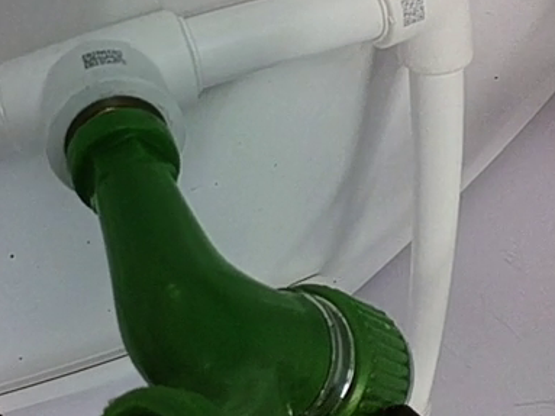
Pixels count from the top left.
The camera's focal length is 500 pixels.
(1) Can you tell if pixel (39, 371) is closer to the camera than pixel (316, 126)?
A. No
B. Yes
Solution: A
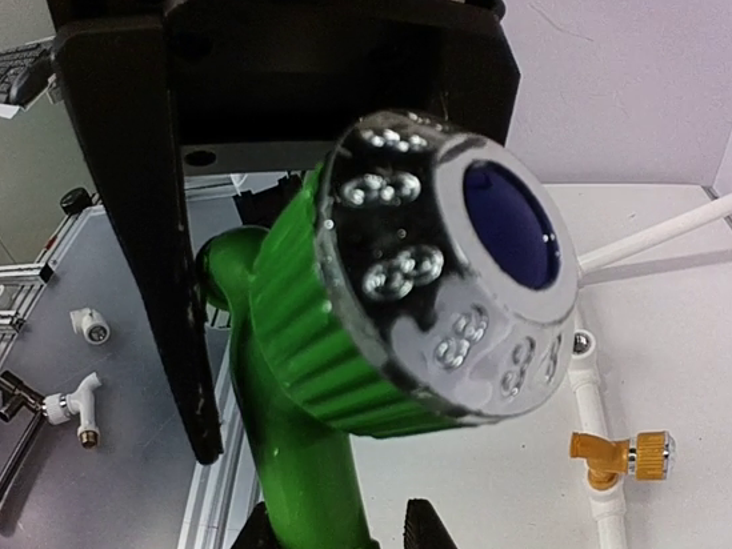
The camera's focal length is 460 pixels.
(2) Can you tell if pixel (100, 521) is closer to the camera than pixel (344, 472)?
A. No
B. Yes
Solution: A
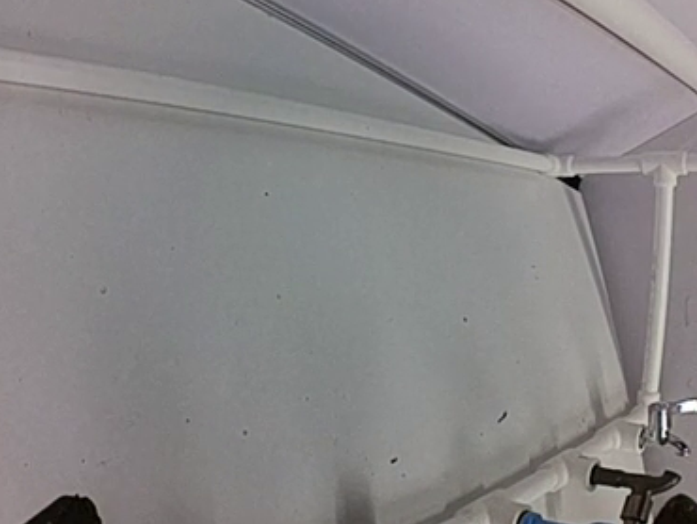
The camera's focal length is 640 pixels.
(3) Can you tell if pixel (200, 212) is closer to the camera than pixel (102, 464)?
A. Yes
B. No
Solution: B
